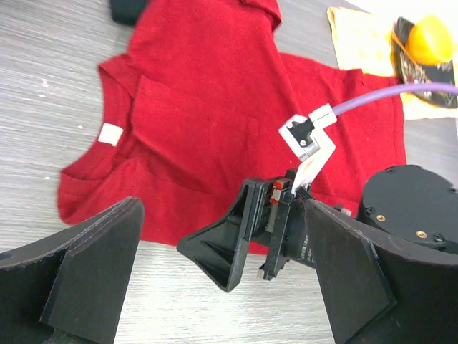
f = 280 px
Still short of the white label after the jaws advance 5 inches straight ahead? yes
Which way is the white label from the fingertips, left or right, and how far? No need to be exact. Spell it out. left: six inches
